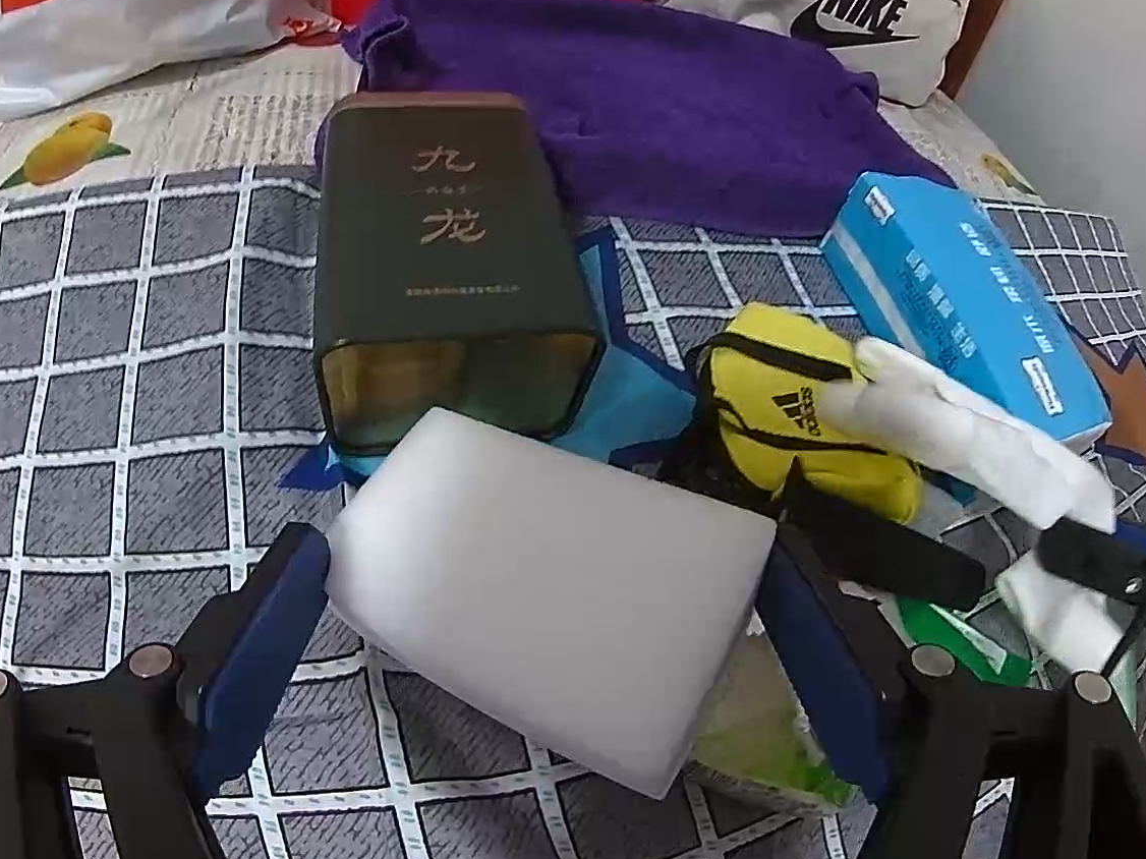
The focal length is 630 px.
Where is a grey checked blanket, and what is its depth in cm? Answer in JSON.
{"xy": [112, 341], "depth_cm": 20.1}
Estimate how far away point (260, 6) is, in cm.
31.7
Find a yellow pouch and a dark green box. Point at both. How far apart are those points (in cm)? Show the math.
Yellow pouch: pixel (767, 359), depth ~ 22.3 cm
Dark green box: pixel (451, 295), depth ~ 16.5 cm
Offset across the image ~ 11.0 cm
Depth offset = 22.3 - 16.5 = 5.8 cm
Straight-line distance = sqrt(offset across the image**2 + depth offset**2) = sqrt(11.0**2 + 5.8**2) = 12.4 cm
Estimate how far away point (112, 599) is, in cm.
15.0
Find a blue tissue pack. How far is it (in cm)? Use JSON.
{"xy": [932, 281], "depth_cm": 22.9}
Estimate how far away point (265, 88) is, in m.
0.32
